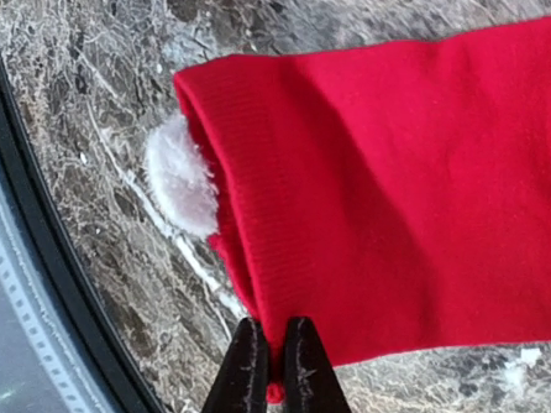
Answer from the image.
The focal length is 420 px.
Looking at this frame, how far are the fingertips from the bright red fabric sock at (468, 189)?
roughly 5.4 cm

